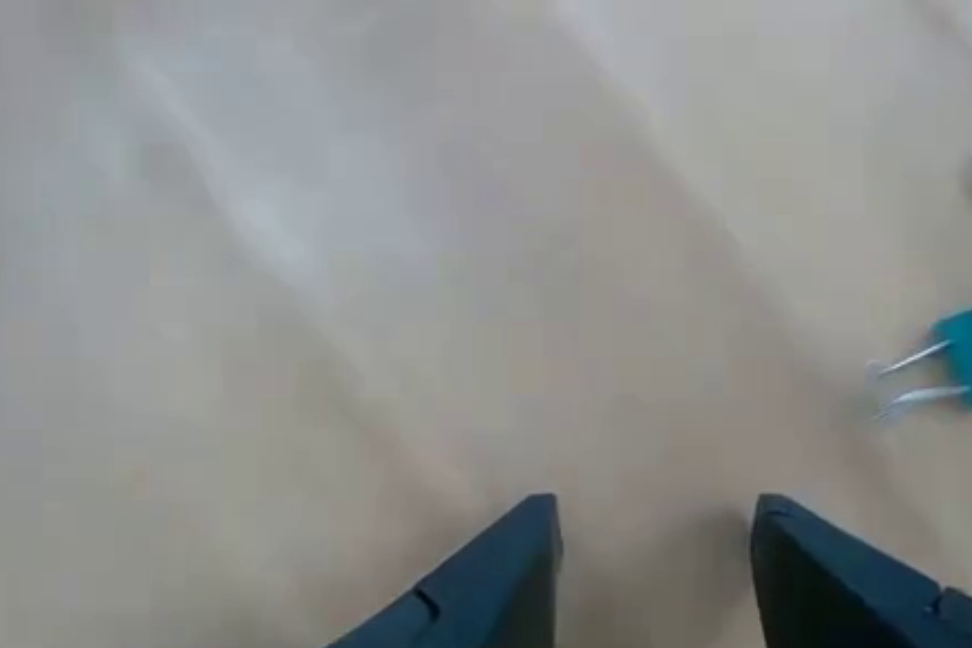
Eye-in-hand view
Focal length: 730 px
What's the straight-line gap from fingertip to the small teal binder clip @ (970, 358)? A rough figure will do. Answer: 0.05 m.
